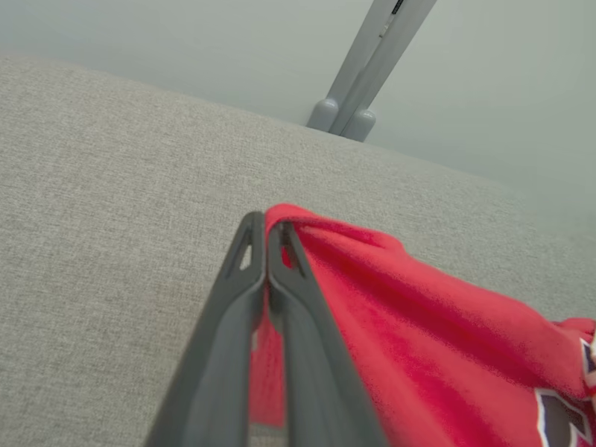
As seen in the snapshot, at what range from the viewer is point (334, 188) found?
11.05 inches

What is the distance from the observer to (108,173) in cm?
21.3

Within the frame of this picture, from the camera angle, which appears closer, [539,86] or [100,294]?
[100,294]

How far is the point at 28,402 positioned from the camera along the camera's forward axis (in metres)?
0.14

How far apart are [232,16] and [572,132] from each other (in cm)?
61.0

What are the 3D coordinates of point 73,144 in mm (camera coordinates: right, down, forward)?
(-145, -51, 216)

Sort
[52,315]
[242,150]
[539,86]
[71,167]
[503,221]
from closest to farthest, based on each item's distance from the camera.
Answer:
[52,315]
[71,167]
[242,150]
[503,221]
[539,86]

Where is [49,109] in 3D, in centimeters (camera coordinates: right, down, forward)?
(-17.2, -7.9, 22.8)

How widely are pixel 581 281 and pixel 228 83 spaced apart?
1.663 feet

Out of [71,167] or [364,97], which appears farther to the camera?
[364,97]

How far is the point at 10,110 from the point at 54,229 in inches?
4.22

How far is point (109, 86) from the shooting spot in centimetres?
27.3

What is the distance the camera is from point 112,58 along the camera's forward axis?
0.53 m

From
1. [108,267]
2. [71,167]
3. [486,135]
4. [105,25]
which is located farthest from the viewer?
[486,135]

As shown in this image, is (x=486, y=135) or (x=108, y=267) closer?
(x=108, y=267)

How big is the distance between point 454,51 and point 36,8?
61.4 centimetres

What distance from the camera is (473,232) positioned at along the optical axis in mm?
309

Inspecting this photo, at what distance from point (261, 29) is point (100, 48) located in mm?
251

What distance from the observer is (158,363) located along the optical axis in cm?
16.3

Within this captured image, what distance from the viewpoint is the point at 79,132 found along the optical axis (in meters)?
0.23

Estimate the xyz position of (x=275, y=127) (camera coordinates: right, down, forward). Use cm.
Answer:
(-2.0, -8.7, 32.4)

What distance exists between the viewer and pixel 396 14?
505 millimetres

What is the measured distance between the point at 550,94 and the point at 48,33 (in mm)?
790
